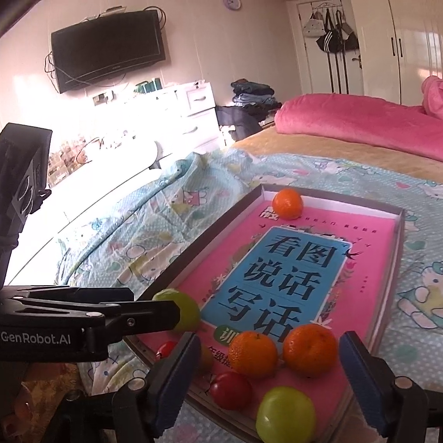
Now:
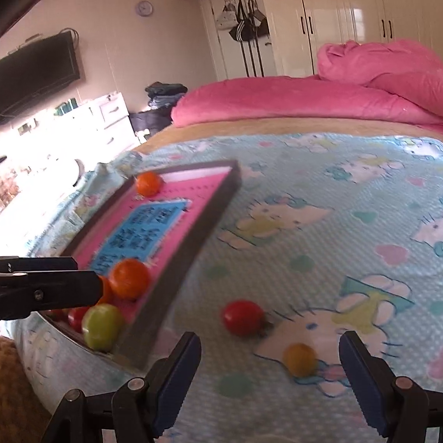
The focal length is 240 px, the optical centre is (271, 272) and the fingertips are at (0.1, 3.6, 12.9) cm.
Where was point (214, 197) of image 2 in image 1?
[393, 254]
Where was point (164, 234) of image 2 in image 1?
[331, 284]
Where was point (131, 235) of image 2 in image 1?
[278, 270]
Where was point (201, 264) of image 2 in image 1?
[388, 340]
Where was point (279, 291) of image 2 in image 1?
out of view
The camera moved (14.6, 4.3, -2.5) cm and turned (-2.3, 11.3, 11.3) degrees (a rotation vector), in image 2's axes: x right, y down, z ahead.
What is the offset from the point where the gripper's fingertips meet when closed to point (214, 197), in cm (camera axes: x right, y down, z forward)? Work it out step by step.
In image 1: (393, 254)
Lens distortion: too large to triangulate
Estimated depth ~ 26.5 cm
Right of the camera ~ -6.7 cm
Down from the camera ~ -8.7 cm
From the fingertips = (right, down, depth) - fingertips = (-6.7, -8.7, 26.5) - (0.1, 3.6, 12.9) = (-6.8, -12.3, 13.6) cm
Between the fingers? no
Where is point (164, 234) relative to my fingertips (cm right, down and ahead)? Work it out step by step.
In image 1: (331, 284)
Lens distortion: too large to triangulate
Estimated depth ~ 27.3 cm
Right of the camera ~ -13.2 cm
Down from the camera ~ -4.7 cm
From the fingertips = (right, down, depth) - fingertips = (-13.2, -4.7, 27.3) - (0.1, 3.6, 12.9) = (-13.3, -8.3, 14.4) cm
Between the fingers? no
